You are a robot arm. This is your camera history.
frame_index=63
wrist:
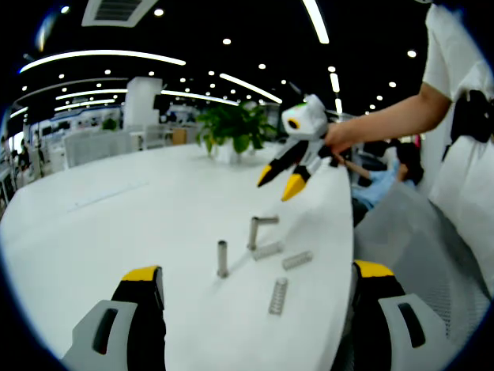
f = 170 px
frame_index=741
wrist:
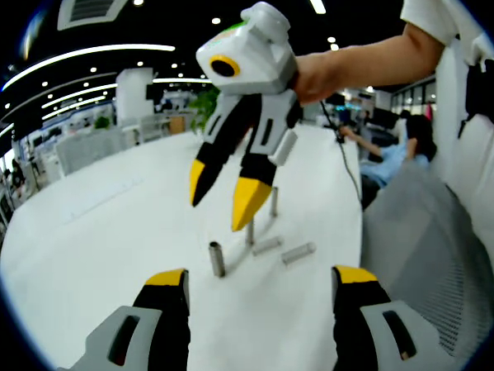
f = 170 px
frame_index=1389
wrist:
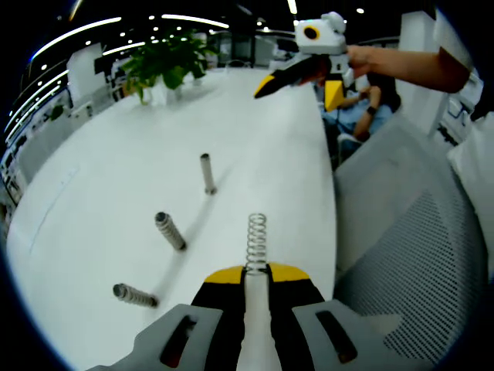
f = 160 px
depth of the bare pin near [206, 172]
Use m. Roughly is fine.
0.19m
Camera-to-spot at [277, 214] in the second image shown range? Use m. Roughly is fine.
0.33m
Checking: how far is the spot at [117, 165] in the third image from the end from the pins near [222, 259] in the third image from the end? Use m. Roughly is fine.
0.75m
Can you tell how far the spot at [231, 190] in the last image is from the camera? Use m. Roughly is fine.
0.22m
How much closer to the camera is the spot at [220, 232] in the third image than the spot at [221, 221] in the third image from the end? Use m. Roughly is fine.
0.15m
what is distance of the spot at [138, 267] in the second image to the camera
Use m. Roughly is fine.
0.21m
